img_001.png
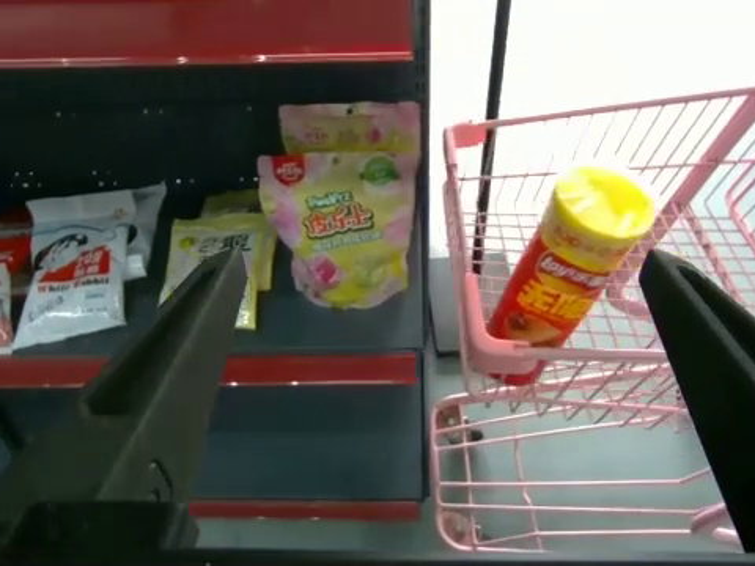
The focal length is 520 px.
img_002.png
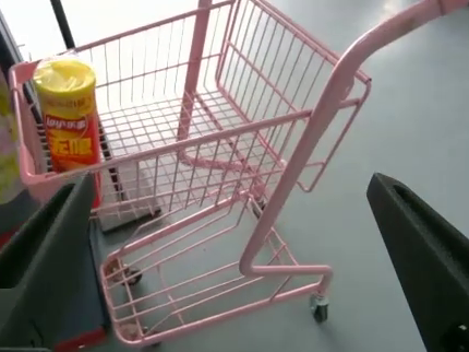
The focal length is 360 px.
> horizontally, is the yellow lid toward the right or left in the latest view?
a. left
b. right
a
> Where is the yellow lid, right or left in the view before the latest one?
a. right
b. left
a
